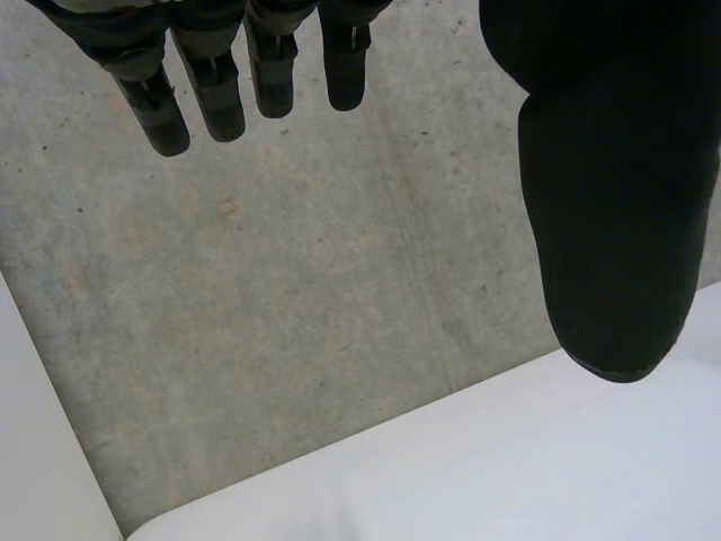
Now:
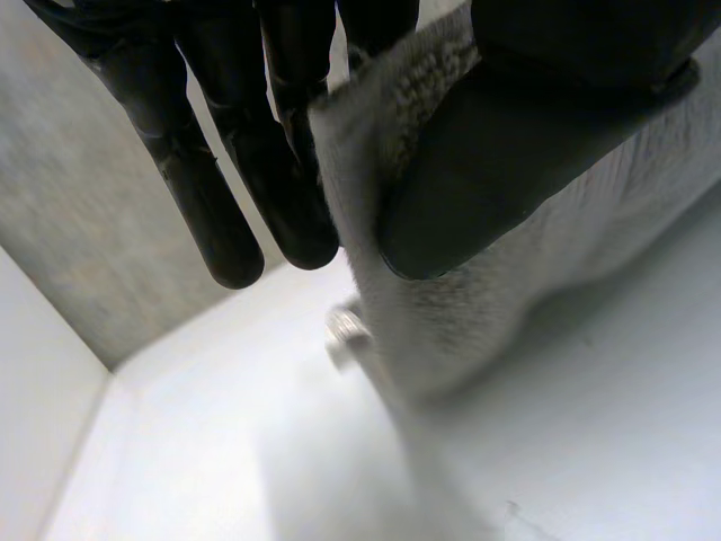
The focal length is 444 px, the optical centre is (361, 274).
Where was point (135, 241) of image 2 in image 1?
[178, 410]
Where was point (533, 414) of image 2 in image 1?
out of view
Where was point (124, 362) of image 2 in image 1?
[138, 526]
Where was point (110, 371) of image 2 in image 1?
[125, 537]
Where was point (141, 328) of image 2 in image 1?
[163, 493]
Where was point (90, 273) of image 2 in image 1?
[131, 434]
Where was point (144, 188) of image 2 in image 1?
[198, 364]
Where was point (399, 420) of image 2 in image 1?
out of view
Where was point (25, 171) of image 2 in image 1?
[100, 337]
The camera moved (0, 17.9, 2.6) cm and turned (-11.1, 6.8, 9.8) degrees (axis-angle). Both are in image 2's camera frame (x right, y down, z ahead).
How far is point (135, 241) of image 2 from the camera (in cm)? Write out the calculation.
Match in image 1: (178, 410)
Lens distortion: small
With the camera's turn undone = (178, 410) rotated by (11.1, -6.8, -9.8) degrees = (143, 359)
Shift in y = 359 - 241 = 118 px
Pixels from centre = 359 - 274 = 85 px
Depth = (focal length * move down - pixels from centre * move ahead) / shift = (444 * 17.9 - 85 * 2.6) / 118 = (7947.6 - 221) / 118 = 7726.6 / 118 = 65.5 cm
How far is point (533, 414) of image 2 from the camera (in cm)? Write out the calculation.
Match in image 1: out of view, so can't triangulate
Depth by eye ~ 23.6 cm
